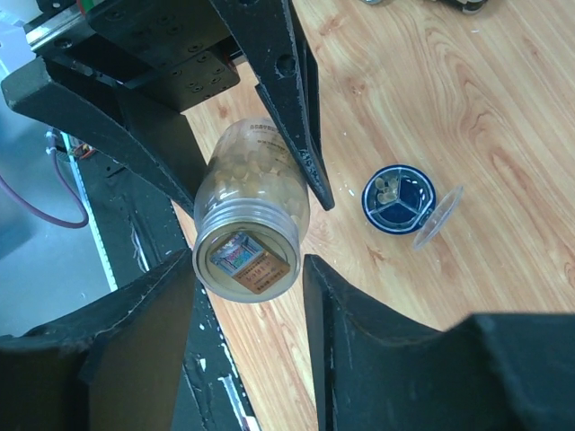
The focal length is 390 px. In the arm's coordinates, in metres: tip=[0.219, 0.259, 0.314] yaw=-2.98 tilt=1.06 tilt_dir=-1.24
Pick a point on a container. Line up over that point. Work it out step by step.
Container: pixel (252, 197)
Spot straight below the gripper: (247, 259)
Error right in the image ≈ 0.004 m
Error up in the image ≈ 0.023 m
Image right, in the arm's axes = (cos(yaw), sin(yaw)) = (cos(-2.98), sin(-2.98)) = (-0.987, -0.161)
Image up, in the arm's axes = (-sin(yaw), cos(yaw)) = (0.161, -0.987)
Move = error right * image right + error up * image up = 0.004 * (-0.987, -0.161) + 0.023 * (0.161, -0.987) = (0.000, -0.023) m
Target = tip + move = (0.219, 0.259) + (0.000, -0.023) = (0.219, 0.236) m
Length of the move = sqrt(0.000^2 + (-0.023)^2) = 0.023 m
Lined up before the move (within 0.02 m)? 0.023 >= 0.02, so no
